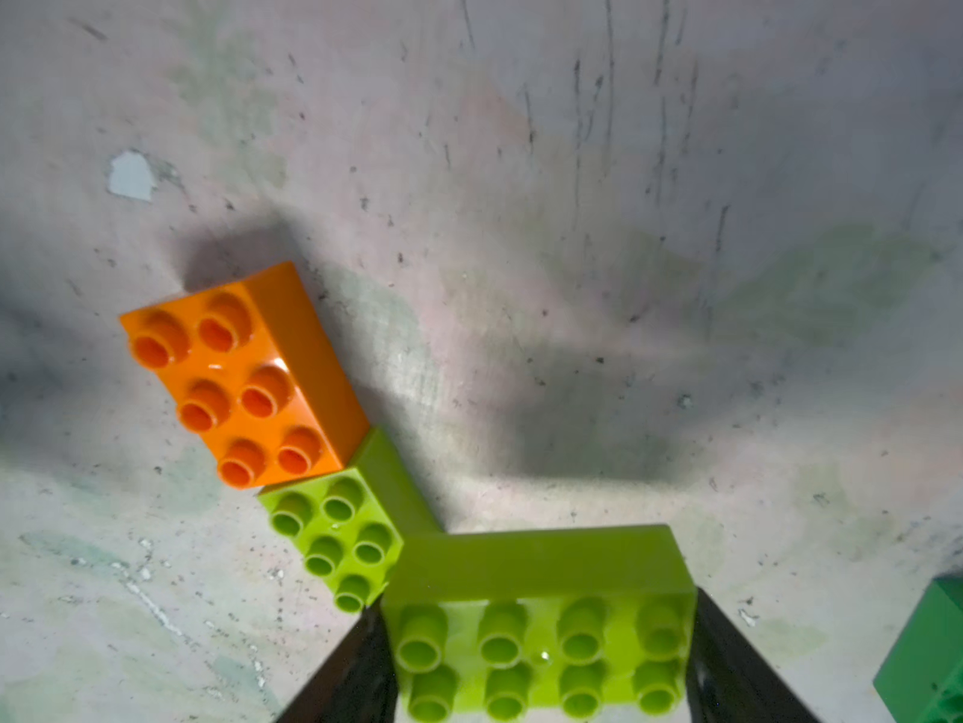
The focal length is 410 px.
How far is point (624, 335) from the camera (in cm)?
10.9
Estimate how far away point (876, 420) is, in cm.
11.8
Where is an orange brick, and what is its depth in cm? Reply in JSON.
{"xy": [233, 344], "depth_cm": 8.7}
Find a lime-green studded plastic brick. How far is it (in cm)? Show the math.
Position in the image: (546, 619)
Endpoints: (389, 632), (692, 619)
Apparent size = sqrt((692 - 389)^2 + (632 - 619)^2) = 303 px
Actual size ≈ 5.8 cm
Distance from the camera = focal length * actual size / apparent size = 410 * 5.8 / 303 = 7.8 cm
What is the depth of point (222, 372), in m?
0.09
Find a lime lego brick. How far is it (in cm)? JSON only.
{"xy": [350, 516], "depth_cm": 10.7}
